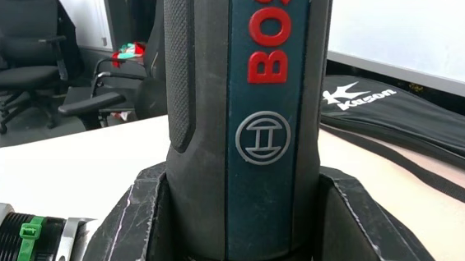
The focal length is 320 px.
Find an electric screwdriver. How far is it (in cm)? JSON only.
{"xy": [247, 3], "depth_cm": 6.0}
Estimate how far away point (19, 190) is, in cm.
46.0
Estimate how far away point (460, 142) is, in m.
0.442
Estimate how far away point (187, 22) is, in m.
0.063
